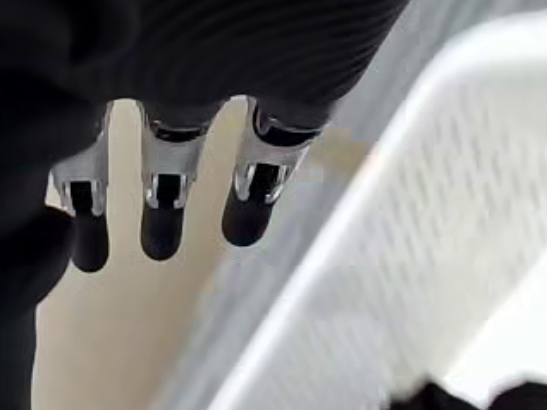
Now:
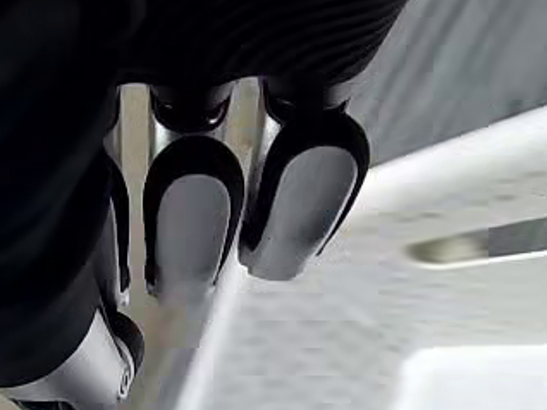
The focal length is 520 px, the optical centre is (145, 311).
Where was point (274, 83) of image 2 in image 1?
on the gripper
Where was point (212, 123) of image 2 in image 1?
on the gripper
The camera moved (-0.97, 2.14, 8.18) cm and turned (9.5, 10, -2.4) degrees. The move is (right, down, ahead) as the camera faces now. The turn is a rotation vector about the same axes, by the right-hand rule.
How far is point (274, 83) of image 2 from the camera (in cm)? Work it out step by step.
In image 1: it moves with the camera, so can't triangulate
Depth by eye ≈ 9.0 cm
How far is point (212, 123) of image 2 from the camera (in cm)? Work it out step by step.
In image 1: it moves with the camera, so can't triangulate
Depth by eye ≈ 10.2 cm
